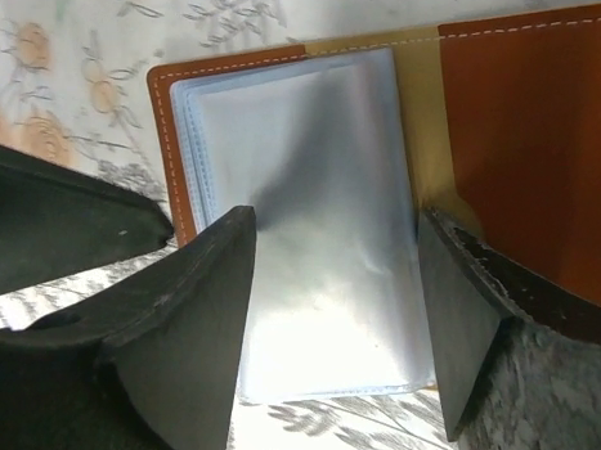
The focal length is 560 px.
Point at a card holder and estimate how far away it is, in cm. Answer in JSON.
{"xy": [291, 131], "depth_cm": 14.5}
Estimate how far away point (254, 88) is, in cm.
14.7
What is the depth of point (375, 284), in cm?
14.9
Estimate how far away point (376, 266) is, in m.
0.147
